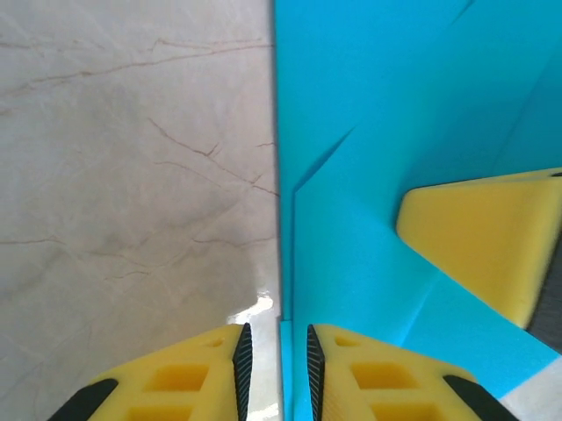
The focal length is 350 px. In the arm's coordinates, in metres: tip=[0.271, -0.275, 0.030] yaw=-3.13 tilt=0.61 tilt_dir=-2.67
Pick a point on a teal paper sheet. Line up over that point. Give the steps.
Teal paper sheet: pixel (405, 96)
Going straight down, the gripper lands at: (255, 321)
Offset right in the picture ≈ 0.048 m
Offset up in the picture ≈ 0.066 m
Picture right, in the arm's axes = (cos(yaw), sin(yaw)) = (cos(-3.13), sin(-3.13)) = (-1.000, -0.012)
Picture up, in the arm's axes = (-sin(yaw), cos(yaw)) = (0.012, -1.000)
Move = offset right · picture right + offset up · picture up = 0.048 · (-1.000, -0.012) + 0.066 · (0.012, -1.000) = (-0.047, -0.067) m
Goal = tip + move = (0.271, -0.275) + (-0.047, -0.067) = (0.224, -0.342) m
Distance to move = √((-0.047)² + (-0.067)²) = 0.082 m
Lined up before the move (within 0.02 m)? 0.082 ≥ 0.02, so no
